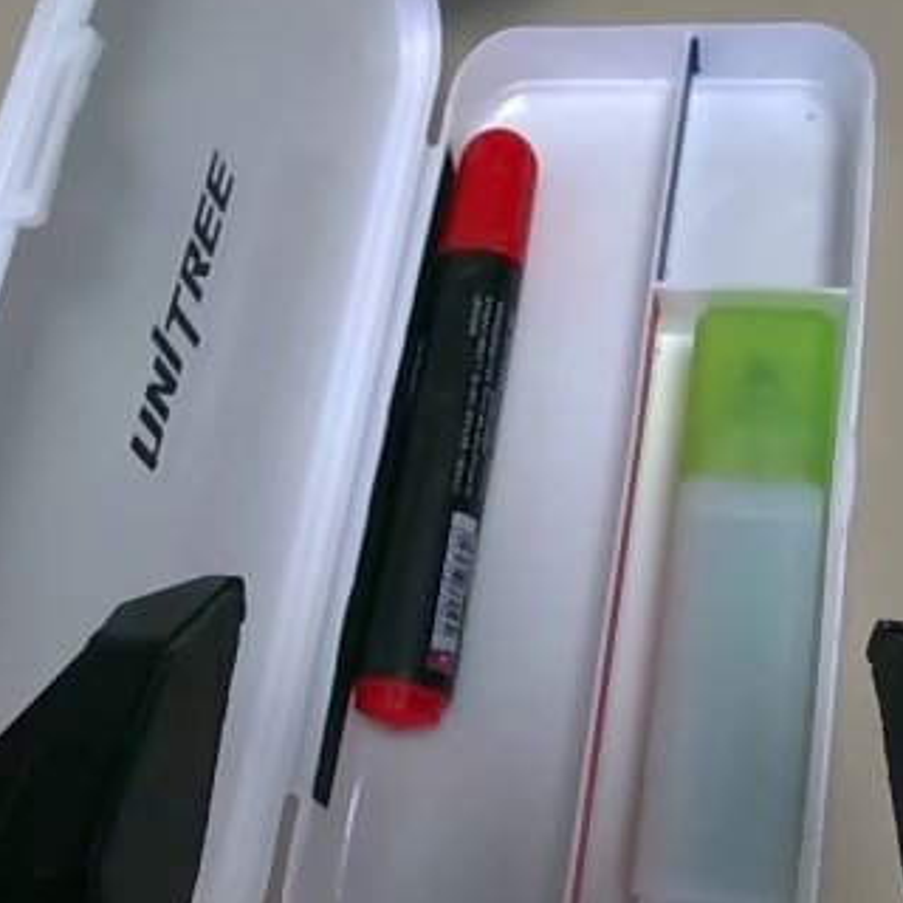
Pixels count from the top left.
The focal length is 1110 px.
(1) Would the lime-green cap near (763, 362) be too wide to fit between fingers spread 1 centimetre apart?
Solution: yes
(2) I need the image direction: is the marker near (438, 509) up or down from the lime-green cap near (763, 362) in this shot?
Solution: down
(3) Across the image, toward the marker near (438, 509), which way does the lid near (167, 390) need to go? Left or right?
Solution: right
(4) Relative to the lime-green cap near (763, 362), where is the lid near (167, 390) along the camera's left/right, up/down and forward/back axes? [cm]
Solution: left: 10.0, down: 1.1, back: 3.0
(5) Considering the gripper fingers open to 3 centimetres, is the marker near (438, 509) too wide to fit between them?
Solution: no
